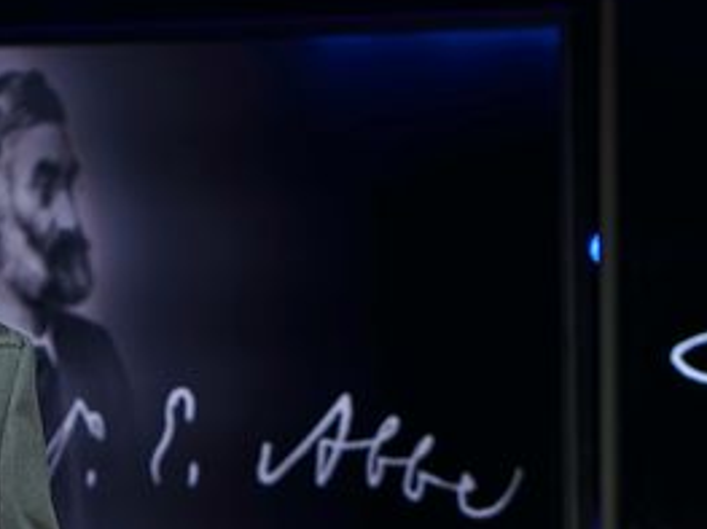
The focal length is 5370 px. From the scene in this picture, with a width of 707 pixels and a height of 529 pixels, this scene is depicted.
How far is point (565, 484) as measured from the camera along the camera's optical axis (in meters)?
6.16

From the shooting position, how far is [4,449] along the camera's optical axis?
14.4ft

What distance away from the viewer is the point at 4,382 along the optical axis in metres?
4.42

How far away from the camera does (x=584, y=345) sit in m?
6.20

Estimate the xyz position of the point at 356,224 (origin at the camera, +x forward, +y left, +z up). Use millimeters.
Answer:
(6475, -3, 49)

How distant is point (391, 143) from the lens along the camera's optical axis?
642 centimetres

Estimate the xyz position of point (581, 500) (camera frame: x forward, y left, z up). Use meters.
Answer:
(6.14, -0.26, -0.27)

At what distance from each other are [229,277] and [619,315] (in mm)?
617

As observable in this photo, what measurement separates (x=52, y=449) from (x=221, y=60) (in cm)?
61

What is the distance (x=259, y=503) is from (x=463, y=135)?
1.96 feet

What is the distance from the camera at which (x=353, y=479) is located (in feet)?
21.3

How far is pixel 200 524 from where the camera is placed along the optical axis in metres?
6.70

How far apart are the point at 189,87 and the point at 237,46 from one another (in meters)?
0.10

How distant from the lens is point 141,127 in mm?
6770

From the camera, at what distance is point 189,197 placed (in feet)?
22.1

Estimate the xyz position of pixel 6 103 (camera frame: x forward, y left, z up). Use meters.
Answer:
(6.90, 0.45, 0.21)

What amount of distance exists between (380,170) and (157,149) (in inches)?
16.9

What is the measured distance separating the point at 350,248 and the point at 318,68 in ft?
0.74
